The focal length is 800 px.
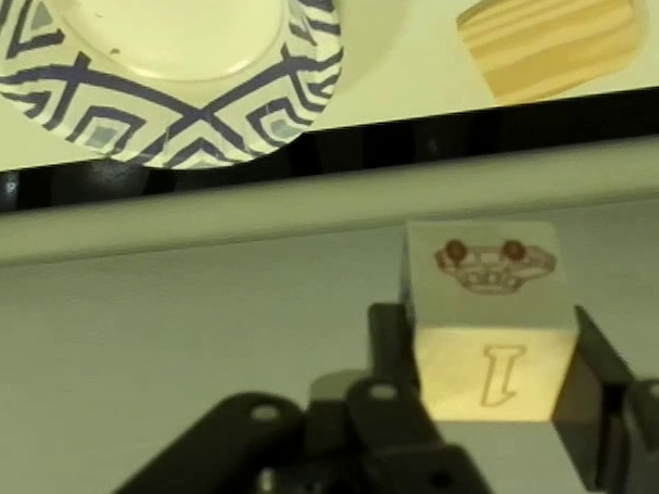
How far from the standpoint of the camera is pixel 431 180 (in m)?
0.465

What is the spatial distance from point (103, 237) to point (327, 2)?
0.871ft

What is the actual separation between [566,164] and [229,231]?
20.3 cm

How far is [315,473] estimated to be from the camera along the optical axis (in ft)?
0.383

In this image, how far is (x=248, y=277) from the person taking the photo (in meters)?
0.473

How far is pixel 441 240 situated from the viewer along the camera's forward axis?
16.2 cm

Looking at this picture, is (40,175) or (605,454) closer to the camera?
(605,454)

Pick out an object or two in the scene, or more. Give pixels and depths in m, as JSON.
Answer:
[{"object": "square block", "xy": [494, 375], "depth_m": 0.153}, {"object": "wooden mat", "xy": [552, 35], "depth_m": 0.347}]

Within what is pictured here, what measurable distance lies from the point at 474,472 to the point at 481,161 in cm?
37.6

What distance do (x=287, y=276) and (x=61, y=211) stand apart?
0.161 metres

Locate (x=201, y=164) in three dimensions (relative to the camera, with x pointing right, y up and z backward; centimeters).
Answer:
(-6.1, 3.9, -37.8)

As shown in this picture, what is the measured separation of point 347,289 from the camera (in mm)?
455

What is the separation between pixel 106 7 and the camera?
345 mm

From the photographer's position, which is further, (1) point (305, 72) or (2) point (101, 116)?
(2) point (101, 116)

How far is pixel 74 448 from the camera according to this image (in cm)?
43.3

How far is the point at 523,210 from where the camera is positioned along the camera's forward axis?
0.460 m

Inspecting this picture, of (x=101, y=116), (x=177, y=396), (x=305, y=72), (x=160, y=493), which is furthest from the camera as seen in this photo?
(x=177, y=396)

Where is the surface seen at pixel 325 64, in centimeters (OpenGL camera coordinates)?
(-0.2, 7.3, -32.3)
